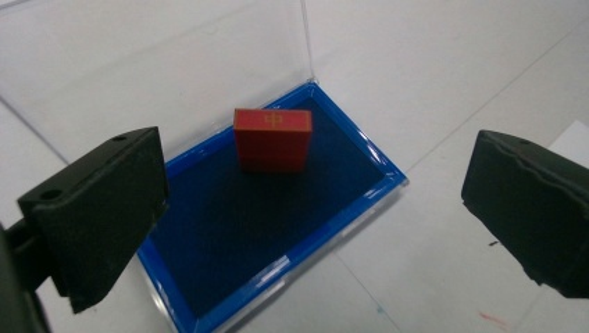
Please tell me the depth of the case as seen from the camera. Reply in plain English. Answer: Relative to the camera, the case sits at a depth of 147 millimetres.
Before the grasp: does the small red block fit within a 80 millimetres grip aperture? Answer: Yes.
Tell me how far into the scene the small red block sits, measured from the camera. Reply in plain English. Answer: From the lens, the small red block is about 137 millimetres away.
